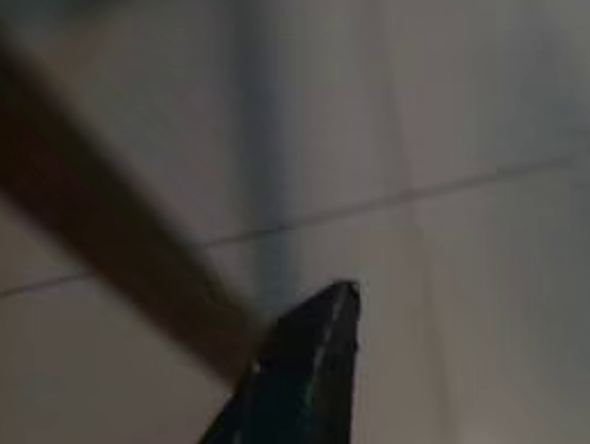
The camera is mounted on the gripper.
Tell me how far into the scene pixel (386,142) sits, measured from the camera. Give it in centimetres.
90.8 centimetres
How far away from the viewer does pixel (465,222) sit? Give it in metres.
0.845 metres
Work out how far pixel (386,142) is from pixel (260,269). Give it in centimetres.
17.1 centimetres
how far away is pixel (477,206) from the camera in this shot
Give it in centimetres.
84.9 centimetres
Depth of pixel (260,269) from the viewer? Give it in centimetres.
88.7 centimetres
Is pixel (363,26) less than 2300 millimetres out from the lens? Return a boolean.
True
